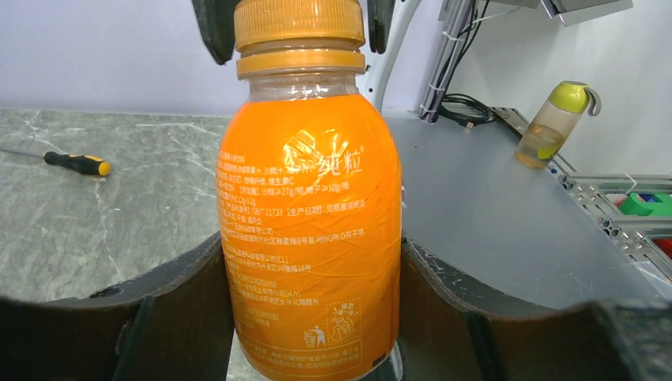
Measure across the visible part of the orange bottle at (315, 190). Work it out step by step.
True size: about 5.6 cm
Edges: (217, 190), (400, 190)
Size in pixels = 400 - 217 = 183 px
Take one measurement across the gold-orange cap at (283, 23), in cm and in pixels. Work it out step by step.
True size: about 3.7 cm
Edges: (235, 25), (362, 21)
Size in pixels = sqrt((362 - 235)^2 + (25 - 21)^2) = 127 px
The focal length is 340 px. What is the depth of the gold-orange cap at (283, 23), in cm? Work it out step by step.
Distance = focal length * true size / size in pixels = 340 * 3.7 / 127 = 9.9 cm
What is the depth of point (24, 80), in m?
0.64
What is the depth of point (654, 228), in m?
0.61
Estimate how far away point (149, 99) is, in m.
0.70
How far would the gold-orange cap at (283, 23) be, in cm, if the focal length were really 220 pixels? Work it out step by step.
Distance = focal length * true size / size in pixels = 220 * 3.7 / 127 = 6.4 cm
